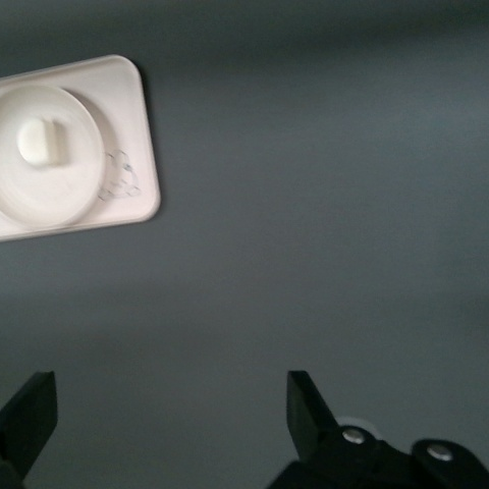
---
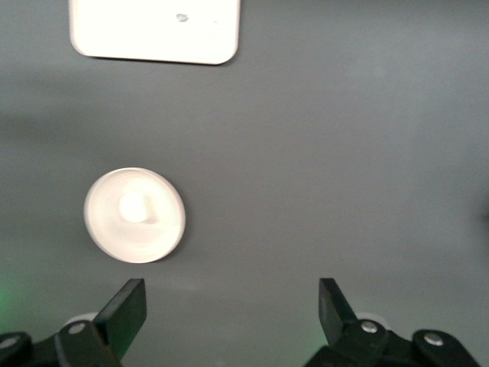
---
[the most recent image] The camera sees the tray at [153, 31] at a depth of 53.9 cm.
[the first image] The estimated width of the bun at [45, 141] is 5.4 cm.
